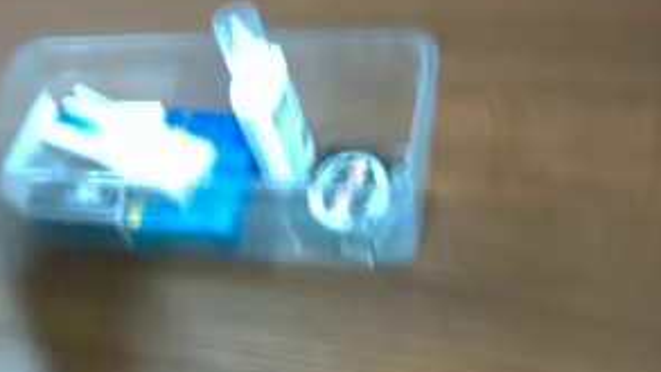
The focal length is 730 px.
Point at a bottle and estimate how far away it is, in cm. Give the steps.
Location: (267, 109)
Edge pixels: (234, 105), (291, 84)
Size in the image = √((291 − 234)² + (105 − 84)²) = 61 px
True size ≈ 4.2 cm
Distance = focal length × true size ÷ size in the image = 730 × 4.2 ÷ 61 = 50.3 cm
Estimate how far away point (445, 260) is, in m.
0.49
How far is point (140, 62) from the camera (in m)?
0.55
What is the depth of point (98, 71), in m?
0.56
